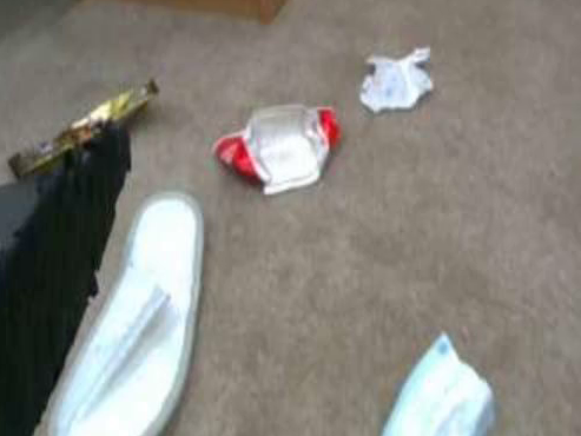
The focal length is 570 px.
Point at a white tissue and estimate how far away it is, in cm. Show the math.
Position in the image: (397, 84)
Endpoints: (361, 84), (429, 77)
Apparent size = √((429 − 361)² + (84 − 77)²) = 68 px
Actual size ≈ 9.8 cm
Depth = focal length × actual size / apparent size = 570 × 9.8 / 68 = 82.1 cm
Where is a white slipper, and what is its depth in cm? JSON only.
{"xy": [123, 387], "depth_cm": 49.0}
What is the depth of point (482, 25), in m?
0.944
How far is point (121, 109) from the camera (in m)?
0.783
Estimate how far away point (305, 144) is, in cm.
71.3
